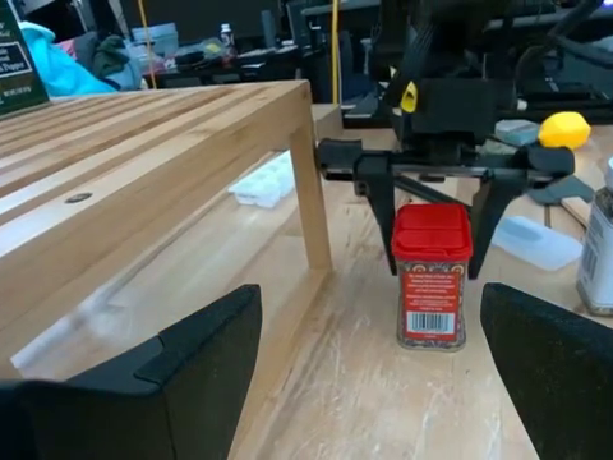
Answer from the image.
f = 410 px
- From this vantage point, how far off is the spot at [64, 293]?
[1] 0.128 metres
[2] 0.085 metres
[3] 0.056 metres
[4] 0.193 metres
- [1]
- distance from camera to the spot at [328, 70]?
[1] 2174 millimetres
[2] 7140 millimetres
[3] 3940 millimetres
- [1]
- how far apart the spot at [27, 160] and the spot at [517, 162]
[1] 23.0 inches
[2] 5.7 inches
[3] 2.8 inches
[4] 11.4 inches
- [4]
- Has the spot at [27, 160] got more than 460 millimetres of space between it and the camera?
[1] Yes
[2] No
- [2]
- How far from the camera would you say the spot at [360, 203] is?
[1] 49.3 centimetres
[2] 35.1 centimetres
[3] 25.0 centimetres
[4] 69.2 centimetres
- [1]
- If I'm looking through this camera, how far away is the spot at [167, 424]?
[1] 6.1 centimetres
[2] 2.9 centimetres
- [1]
